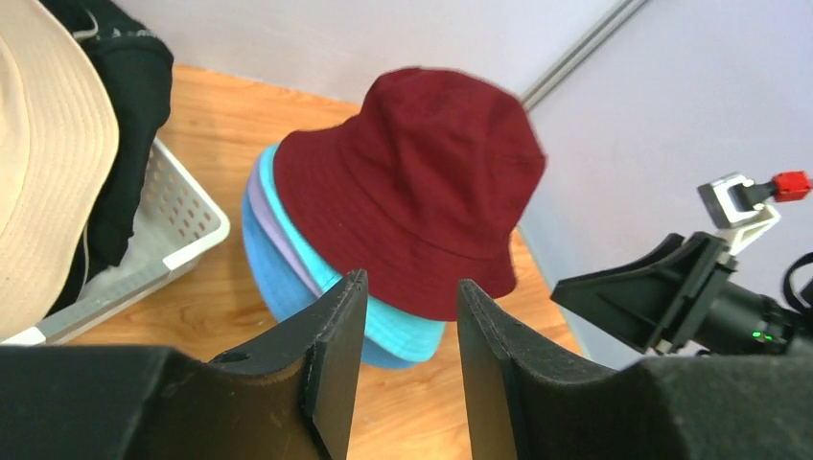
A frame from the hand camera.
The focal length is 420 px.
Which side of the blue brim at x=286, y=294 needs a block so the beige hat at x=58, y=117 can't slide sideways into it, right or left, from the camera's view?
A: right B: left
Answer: B
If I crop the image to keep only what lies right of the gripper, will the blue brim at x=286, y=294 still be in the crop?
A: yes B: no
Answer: B
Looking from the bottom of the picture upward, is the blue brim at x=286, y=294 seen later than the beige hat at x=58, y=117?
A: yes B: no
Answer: B
